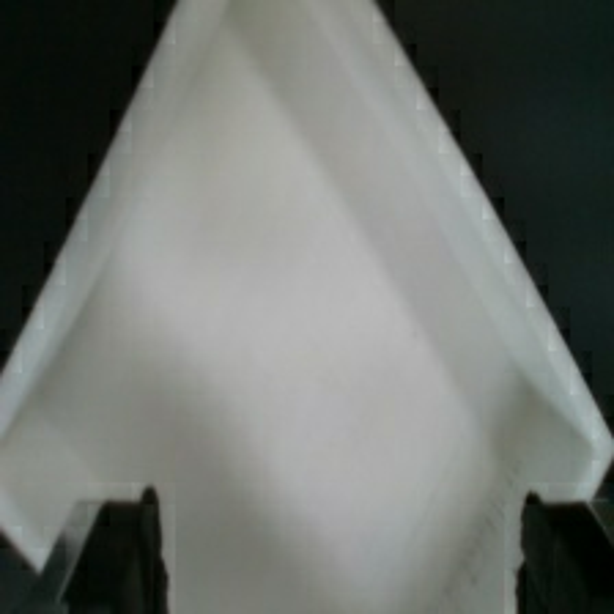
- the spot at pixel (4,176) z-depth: 143mm.
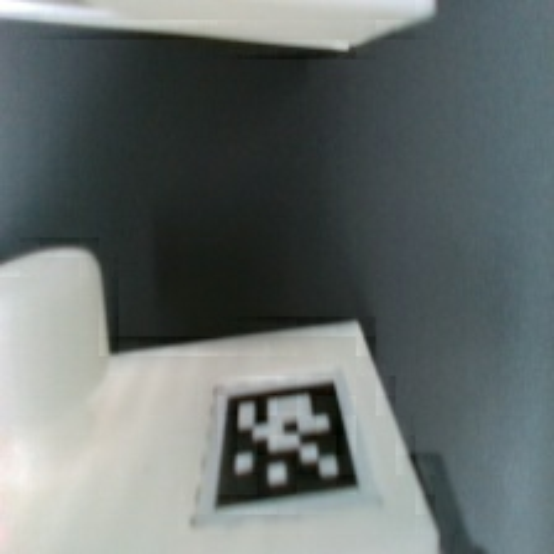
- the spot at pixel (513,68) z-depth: 83mm.
